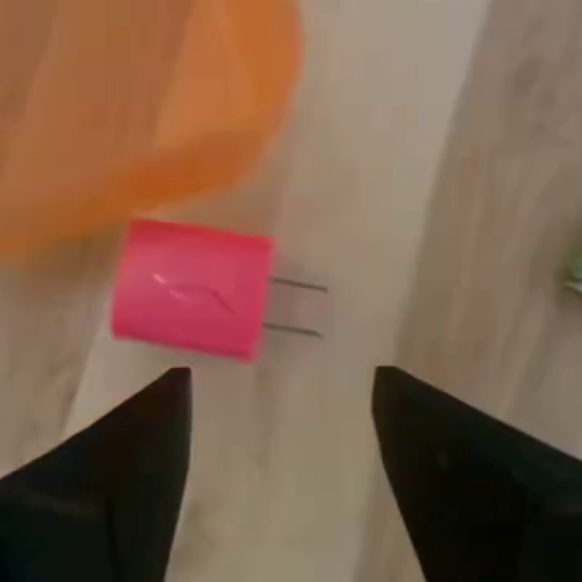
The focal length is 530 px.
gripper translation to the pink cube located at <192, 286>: left by 22 mm, then up by 13 mm, then forward by 29 mm
